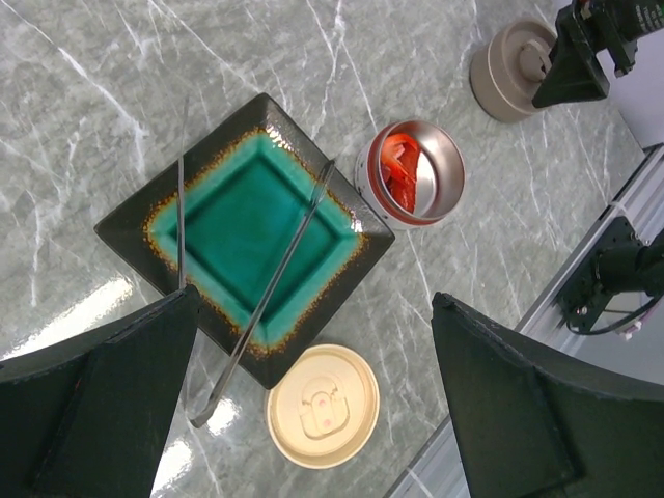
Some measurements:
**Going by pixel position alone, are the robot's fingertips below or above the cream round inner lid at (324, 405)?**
above

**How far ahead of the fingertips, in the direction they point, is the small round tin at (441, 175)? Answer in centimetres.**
29.1 cm

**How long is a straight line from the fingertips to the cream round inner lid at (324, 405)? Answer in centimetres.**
29.2 cm

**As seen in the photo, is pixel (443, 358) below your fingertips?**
yes

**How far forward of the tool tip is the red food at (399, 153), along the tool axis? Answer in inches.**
11.2 in

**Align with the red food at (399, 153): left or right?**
right

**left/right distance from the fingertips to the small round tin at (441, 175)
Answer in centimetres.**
13.2 cm to the right

